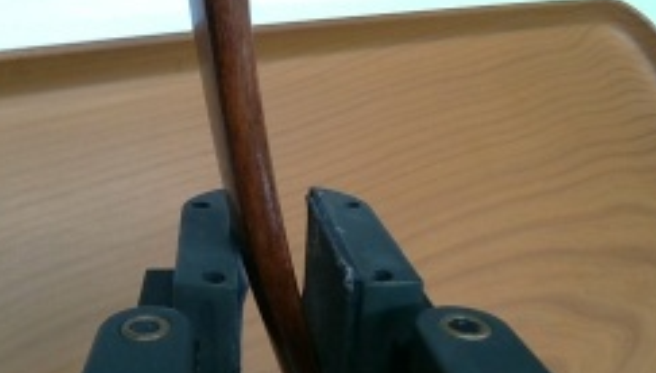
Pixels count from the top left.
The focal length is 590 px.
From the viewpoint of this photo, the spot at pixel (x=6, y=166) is 5.4 inches away.
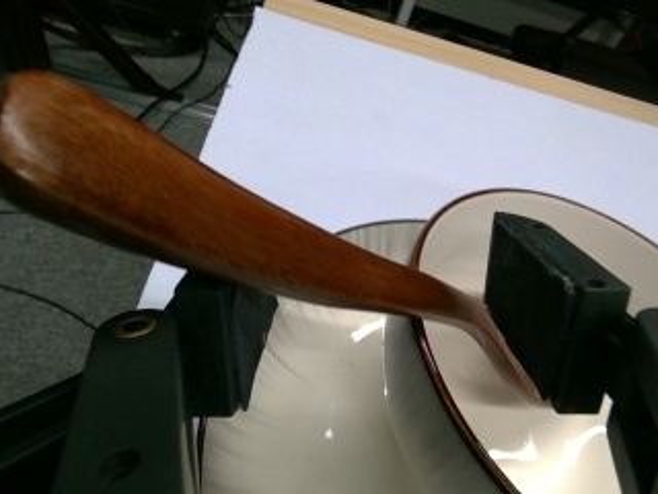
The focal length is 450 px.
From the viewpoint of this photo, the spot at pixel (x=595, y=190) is 11.5 inches away.
